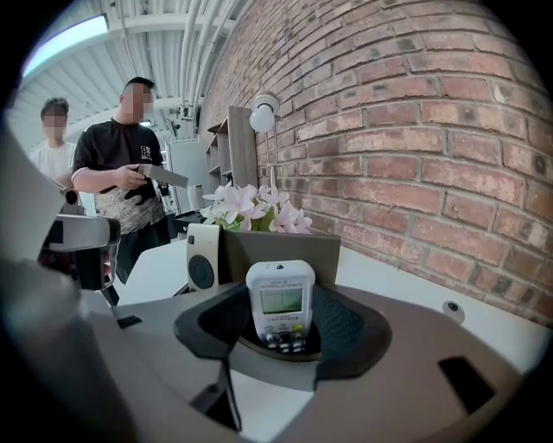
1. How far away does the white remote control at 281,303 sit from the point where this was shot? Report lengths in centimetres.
approximately 8.9 centimetres
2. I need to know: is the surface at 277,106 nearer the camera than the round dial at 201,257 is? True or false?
false
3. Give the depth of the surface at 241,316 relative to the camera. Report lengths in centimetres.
approximately 7.9 centimetres
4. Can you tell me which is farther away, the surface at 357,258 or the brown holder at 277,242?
the surface at 357,258
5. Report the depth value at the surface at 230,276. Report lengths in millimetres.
approximately 123 millimetres
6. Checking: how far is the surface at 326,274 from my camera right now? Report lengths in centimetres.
approximately 9.9 centimetres
